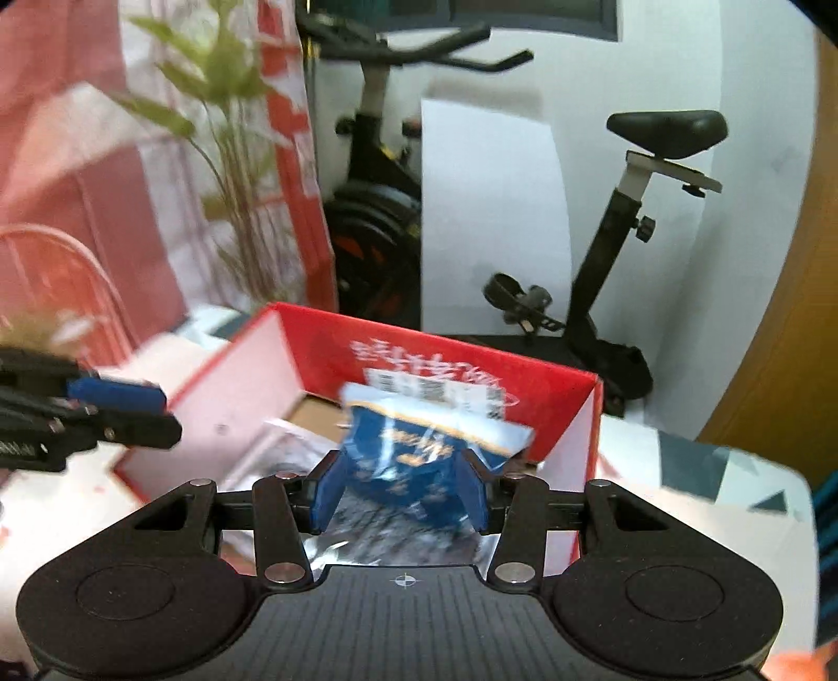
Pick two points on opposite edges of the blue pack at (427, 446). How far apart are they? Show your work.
Actual size ≈ 9.5 cm
Endpoints: (410, 515), (439, 404)
Size in pixels = √((439 − 410)² + (515 − 404)²) = 115 px
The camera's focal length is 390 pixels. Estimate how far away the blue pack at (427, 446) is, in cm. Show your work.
Distance from the camera = focal length × actual size / size in pixels = 390 × 9.5 / 115 = 32.2 cm
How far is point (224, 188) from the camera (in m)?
0.593
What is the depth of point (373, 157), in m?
0.815
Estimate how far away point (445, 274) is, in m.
0.810
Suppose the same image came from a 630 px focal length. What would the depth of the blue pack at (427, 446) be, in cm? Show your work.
Distance from the camera = focal length × actual size / size in pixels = 630 × 9.5 / 115 = 52.0 cm
